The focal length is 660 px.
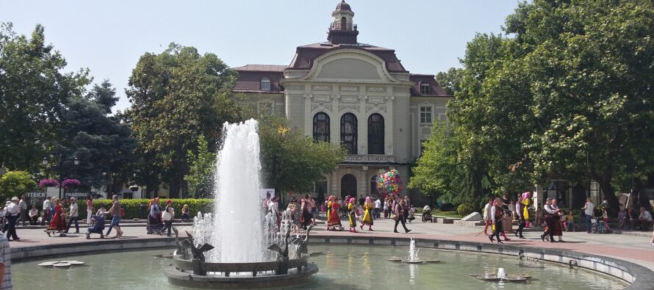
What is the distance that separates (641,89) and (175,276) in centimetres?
2217

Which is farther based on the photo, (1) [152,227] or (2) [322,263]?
(1) [152,227]

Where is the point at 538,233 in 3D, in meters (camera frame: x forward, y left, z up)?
(26.47, -8.56, -3.56)

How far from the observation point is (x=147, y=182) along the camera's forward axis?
5062 cm

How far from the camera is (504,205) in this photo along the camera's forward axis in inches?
1091

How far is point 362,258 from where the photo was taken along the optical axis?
1822cm

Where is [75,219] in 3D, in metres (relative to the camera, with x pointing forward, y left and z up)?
(25.98, 9.98, -2.94)

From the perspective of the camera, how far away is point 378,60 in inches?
2345

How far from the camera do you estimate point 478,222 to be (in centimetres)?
3088

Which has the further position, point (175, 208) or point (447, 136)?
point (447, 136)

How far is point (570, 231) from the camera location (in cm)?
2736

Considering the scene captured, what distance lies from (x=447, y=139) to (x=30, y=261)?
33347 mm

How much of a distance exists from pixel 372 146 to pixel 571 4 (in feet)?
105

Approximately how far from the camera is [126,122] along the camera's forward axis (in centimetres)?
4806

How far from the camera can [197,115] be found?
4284 centimetres

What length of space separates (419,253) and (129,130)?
29.8m

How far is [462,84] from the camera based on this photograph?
36.4m

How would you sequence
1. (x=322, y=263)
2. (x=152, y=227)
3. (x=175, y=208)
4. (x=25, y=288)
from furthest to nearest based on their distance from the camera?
(x=175, y=208) > (x=152, y=227) > (x=322, y=263) > (x=25, y=288)

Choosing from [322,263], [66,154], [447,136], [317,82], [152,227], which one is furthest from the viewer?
[317,82]

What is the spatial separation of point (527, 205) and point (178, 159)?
25134 mm

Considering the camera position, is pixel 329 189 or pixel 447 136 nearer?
pixel 447 136

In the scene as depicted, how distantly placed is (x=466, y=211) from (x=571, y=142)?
52.2 feet

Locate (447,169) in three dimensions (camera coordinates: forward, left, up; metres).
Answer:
(45.19, -8.33, -1.72)
